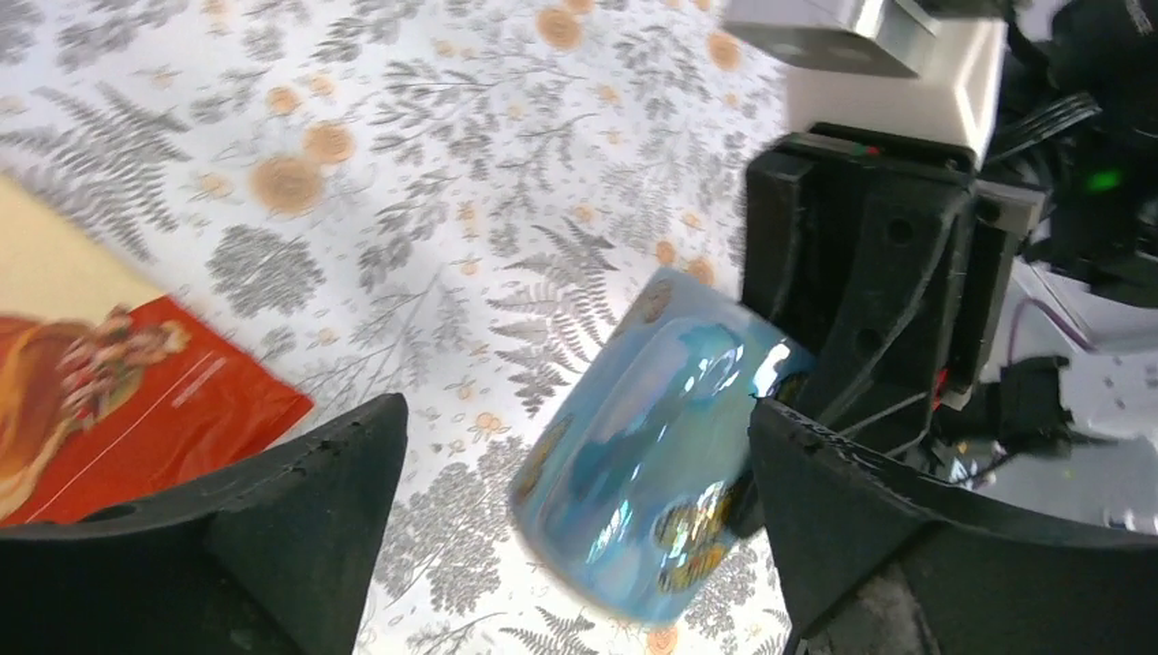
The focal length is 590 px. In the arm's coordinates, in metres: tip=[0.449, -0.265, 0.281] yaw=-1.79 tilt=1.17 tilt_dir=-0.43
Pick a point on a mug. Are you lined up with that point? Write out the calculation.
Mug: pixel (637, 460)
Spot straight below the gripper: (397, 450)
Offset right in the image ≈ 0.039 m
Offset up in the image ≈ -0.012 m
Image right, in the arm's axes = (cos(yaw), sin(yaw)) = (cos(-1.79), sin(-1.79)) = (-0.217, -0.976)
Image up, in the arm's axes = (-sin(yaw), cos(yaw)) = (0.976, -0.217)
Move = offset right * image right + offset up * image up = 0.039 * (-0.217, -0.976) + (-0.012) * (0.976, -0.217) = (-0.020, -0.035) m
Target = tip + move = (0.449, -0.265) + (-0.020, -0.035) = (0.429, -0.300) m
Distance to move = sqrt((-0.020)^2 + (-0.035)^2) = 0.040 m
Lined up (within 0.02 m)? 0.040 >= 0.02, so no
